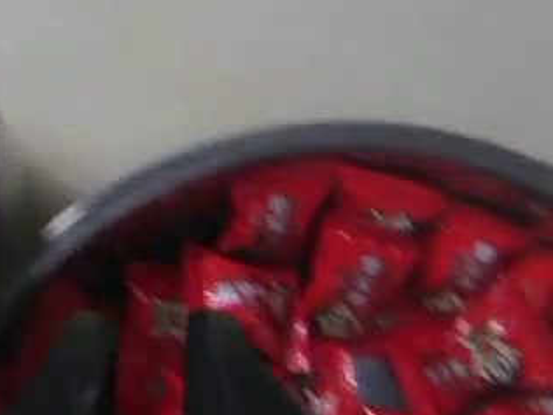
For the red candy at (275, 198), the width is 2.2 centimeters.
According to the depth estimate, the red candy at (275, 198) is 22.3 centimeters from the camera.
